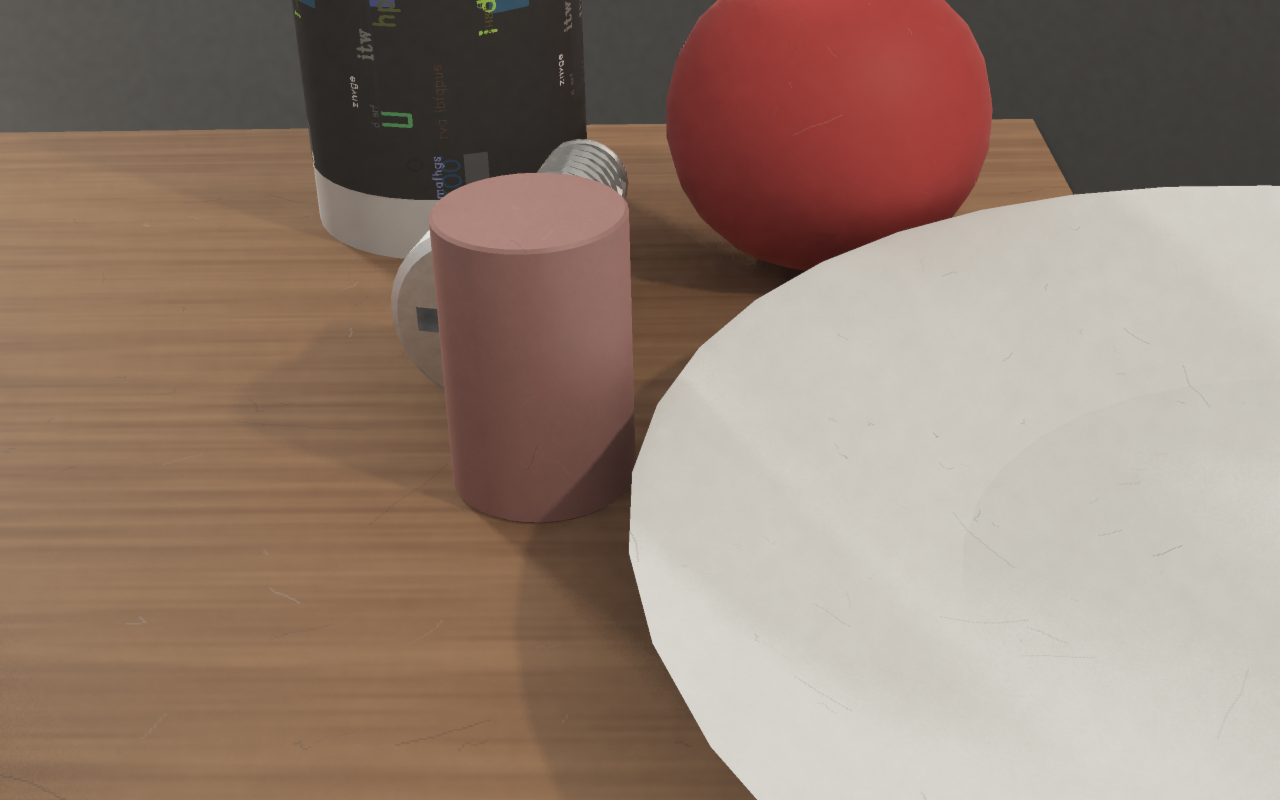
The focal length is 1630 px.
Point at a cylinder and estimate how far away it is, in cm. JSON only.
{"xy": [536, 344], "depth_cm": 26.4}
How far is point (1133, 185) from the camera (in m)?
0.409
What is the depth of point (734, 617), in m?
0.228
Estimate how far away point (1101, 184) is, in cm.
41.0
